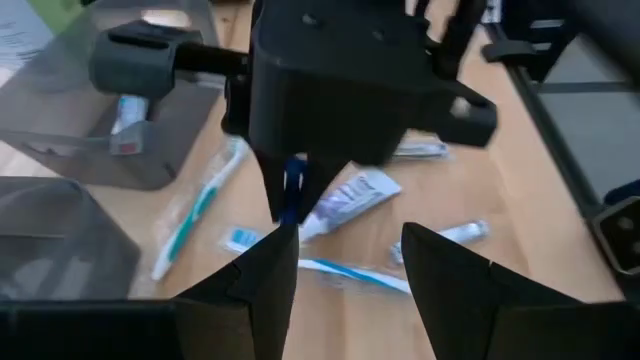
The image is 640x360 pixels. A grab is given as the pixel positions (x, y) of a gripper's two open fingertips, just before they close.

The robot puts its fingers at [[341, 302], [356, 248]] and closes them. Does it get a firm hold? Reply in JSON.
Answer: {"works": true}

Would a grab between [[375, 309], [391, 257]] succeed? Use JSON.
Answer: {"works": true}

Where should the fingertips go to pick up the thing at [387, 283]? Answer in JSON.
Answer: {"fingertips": [[347, 294], [356, 256]]}

